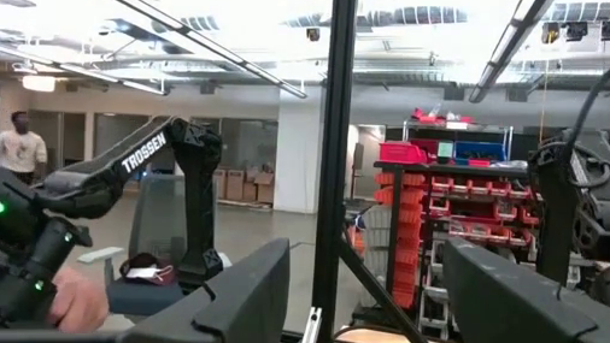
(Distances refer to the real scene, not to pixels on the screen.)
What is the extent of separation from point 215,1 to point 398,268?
3104 millimetres

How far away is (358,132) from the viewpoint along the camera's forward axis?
5.00 meters

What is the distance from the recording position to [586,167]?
0.39 metres

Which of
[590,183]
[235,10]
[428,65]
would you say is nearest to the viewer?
[590,183]

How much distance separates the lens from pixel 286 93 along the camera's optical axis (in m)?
5.68

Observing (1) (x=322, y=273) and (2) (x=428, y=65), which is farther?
(2) (x=428, y=65)

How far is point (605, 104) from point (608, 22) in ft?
3.65

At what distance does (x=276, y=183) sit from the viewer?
5.70 metres

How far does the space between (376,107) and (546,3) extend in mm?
2795

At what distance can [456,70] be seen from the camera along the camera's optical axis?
4707mm

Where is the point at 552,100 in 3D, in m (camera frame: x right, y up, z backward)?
(3.042, 0.874, -4.612)

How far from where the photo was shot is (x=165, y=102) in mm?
5755

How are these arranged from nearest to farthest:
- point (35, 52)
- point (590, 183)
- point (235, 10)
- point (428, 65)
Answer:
1. point (590, 183)
2. point (235, 10)
3. point (428, 65)
4. point (35, 52)

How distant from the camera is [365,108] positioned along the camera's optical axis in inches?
202.61

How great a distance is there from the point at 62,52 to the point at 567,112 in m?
6.55

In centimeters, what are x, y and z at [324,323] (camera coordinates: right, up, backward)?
(3.6, -26.8, -67.6)

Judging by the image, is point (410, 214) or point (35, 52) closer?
point (410, 214)

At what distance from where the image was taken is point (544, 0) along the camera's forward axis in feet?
7.80

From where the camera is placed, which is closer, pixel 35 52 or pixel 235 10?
pixel 235 10

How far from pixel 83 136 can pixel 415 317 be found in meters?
5.25

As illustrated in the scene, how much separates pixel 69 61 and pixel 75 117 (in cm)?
76.2

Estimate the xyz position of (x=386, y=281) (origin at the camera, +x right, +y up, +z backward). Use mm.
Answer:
(562, -755, -2625)

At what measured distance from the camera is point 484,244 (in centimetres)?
213.5
